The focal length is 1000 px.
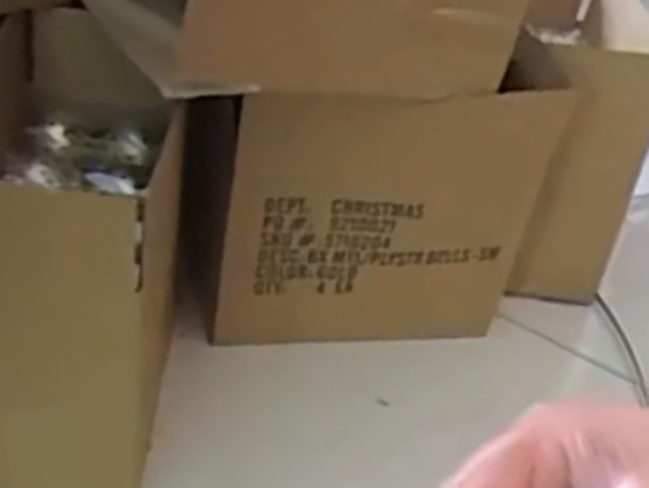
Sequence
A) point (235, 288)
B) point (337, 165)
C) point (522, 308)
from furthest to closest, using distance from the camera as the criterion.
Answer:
1. point (522, 308)
2. point (235, 288)
3. point (337, 165)

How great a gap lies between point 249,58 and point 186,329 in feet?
0.87

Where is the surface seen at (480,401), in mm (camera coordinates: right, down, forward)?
(119, 120, 765)

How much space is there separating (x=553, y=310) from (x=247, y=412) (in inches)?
12.08

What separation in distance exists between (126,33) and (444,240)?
10.89 inches

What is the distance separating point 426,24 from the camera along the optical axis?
609mm

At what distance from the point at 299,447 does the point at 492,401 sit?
162mm

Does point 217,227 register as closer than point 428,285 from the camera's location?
Yes

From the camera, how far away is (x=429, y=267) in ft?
2.52

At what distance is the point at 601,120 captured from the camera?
0.77m

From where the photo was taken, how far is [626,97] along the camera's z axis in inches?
30.44

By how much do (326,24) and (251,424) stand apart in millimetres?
288

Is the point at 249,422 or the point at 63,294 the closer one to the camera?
the point at 63,294

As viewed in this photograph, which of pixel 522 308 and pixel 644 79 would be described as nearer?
pixel 644 79

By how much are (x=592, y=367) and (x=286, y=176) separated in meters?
0.32

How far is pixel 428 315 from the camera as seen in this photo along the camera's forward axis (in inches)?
31.72

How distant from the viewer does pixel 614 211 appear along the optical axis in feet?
2.76

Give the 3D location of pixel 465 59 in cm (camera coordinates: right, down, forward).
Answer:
(8.9, -11.6, 64.1)

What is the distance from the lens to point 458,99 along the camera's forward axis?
26.10 inches

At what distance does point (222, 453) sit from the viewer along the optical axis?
67.6 centimetres

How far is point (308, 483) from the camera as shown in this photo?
26.07 inches

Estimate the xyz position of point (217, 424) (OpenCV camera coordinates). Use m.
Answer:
(-0.075, 0.127, 0.699)

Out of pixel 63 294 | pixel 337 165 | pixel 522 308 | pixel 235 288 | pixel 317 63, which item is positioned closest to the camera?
pixel 63 294
